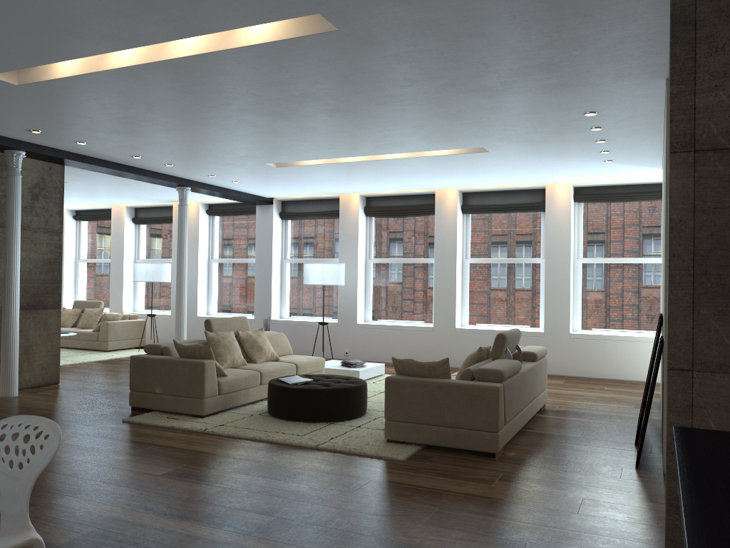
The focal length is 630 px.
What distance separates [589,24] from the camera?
3854 millimetres

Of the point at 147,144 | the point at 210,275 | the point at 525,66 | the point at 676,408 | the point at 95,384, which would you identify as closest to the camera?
the point at 676,408

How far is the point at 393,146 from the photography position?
7.37m

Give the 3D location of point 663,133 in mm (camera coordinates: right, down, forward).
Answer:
(3074, -1451, 6514)

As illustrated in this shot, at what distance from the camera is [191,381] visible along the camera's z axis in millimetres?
6390

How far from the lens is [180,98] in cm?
555

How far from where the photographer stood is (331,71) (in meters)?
4.79

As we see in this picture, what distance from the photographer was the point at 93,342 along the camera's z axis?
12133 millimetres

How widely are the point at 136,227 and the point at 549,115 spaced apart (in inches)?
420

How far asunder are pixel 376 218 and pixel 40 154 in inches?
229

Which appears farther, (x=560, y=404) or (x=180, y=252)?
(x=180, y=252)

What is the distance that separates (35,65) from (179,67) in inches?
42.7

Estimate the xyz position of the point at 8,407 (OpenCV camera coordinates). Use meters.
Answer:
(-3.83, 1.44, 6.80)

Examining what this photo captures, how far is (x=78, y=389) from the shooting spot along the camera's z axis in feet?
26.3

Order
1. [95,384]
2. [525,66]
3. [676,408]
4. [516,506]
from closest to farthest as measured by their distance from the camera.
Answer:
[676,408] → [516,506] → [525,66] → [95,384]

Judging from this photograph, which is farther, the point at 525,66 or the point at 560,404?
the point at 560,404

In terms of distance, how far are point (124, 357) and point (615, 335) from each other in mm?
8292

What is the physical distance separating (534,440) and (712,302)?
318cm

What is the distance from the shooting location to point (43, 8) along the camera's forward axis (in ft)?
12.3

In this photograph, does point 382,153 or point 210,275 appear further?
point 210,275

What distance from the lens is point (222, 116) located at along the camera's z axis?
6154mm

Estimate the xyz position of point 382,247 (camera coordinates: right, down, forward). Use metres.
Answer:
(0.32, -0.48, 11.63)

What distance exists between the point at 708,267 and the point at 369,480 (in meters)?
2.68
